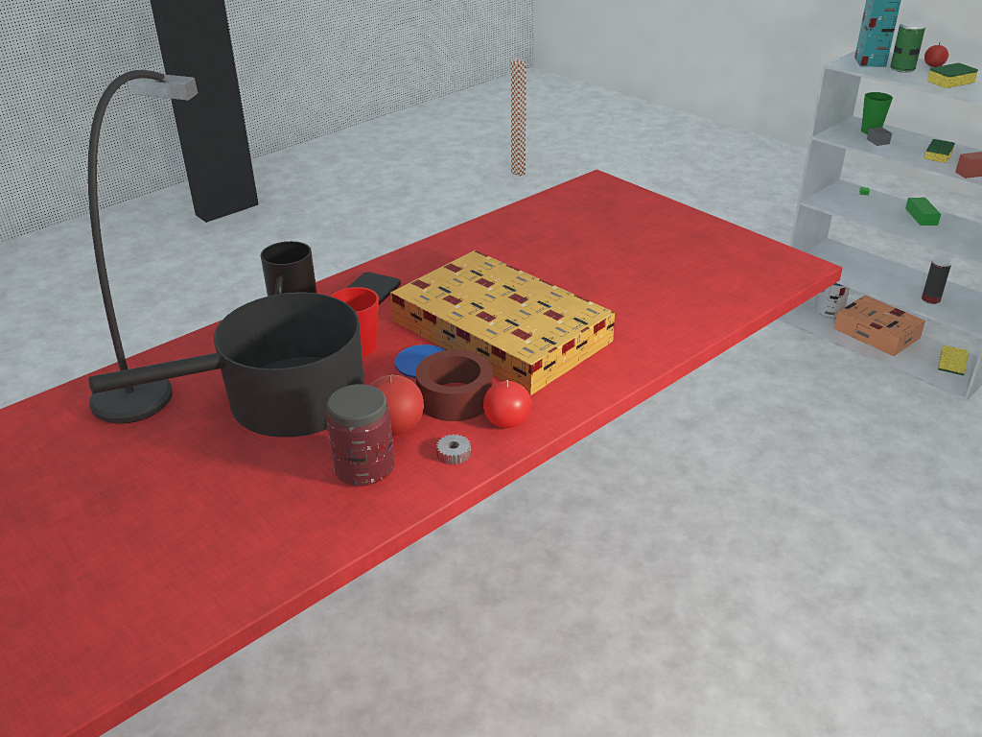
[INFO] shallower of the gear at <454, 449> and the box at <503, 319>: The gear.
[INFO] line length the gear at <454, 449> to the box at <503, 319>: 0.27 metres.
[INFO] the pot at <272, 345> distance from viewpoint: 1.44 metres.
